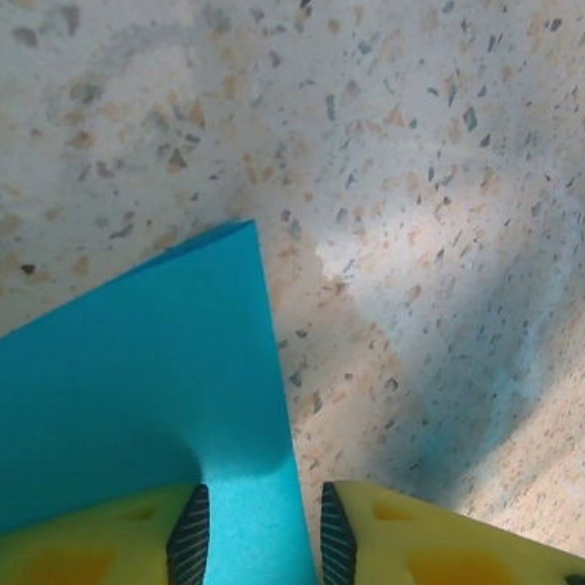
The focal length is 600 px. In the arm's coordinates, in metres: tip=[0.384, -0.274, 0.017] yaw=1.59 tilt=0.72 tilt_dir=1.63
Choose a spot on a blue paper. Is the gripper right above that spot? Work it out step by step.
Blue paper: at (54, 411)
Spot straight below the gripper: (242, 490)
Offset right in the image ≈ -0.026 m
Offset up in the image ≈ 0.029 m
Image right, in the arm's axes = (cos(yaw), sin(yaw)) = (cos(1.59), sin(1.59)) = (-0.019, 1.000)
Image up, in the arm's axes = (-sin(yaw), cos(yaw)) = (-1.000, -0.019)
Move = offset right × image right + offset up × image up = -0.026 × (-0.019, 1.000) + 0.029 × (-1.000, -0.019) = (-0.029, -0.027) m
New position = tip + move = (0.384, -0.274) + (-0.029, -0.027) = (0.355, -0.301) m
Length of the move = √((-0.029)² + (-0.027)²) = 0.040 m
Lined up (within 0.02 m)? 0.040 ≥ 0.02, so no
